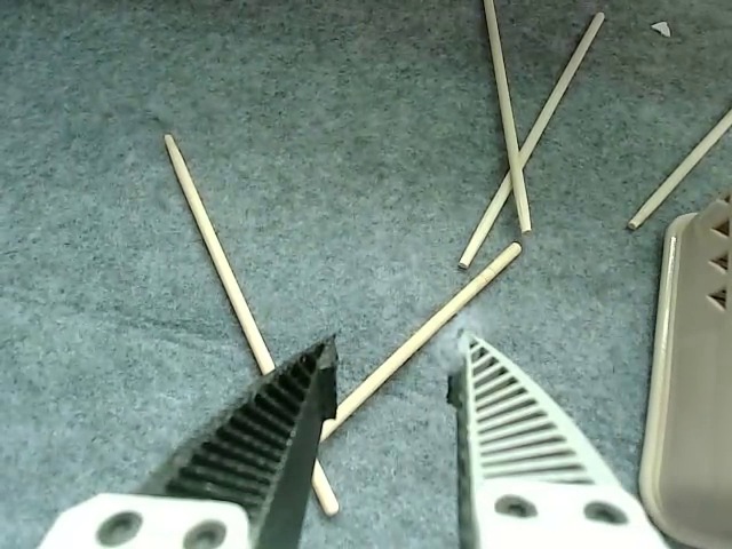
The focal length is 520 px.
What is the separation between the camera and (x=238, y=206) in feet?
0.807

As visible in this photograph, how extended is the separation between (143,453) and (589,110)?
269 millimetres

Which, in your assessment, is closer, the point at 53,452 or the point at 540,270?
the point at 53,452

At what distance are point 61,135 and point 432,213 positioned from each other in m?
0.191

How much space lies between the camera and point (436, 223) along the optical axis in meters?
0.245

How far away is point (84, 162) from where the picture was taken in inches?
10.02

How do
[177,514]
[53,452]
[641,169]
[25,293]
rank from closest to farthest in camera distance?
1. [177,514]
2. [53,452]
3. [25,293]
4. [641,169]

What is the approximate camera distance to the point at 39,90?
273 millimetres

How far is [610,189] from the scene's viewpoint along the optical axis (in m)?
0.256

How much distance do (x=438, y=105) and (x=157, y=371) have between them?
0.624ft

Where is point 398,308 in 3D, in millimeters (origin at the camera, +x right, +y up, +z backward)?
(14, -15, -225)

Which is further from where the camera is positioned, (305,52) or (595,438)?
(305,52)

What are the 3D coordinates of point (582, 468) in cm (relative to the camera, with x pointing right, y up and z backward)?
(3.5, -3.2, -8.4)

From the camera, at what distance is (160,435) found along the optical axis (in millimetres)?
201

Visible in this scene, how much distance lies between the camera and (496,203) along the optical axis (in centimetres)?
24.6

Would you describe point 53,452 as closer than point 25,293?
Yes

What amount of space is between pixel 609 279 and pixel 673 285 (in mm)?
27

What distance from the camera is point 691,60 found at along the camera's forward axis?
0.969 ft

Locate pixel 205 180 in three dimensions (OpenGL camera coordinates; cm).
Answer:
(-7.8, 4.6, -25.2)

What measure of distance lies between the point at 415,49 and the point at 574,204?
0.125m

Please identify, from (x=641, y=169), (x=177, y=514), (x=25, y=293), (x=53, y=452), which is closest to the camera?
(x=177, y=514)

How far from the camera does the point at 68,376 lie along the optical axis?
8.25 inches

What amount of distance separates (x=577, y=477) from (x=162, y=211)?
216 mm
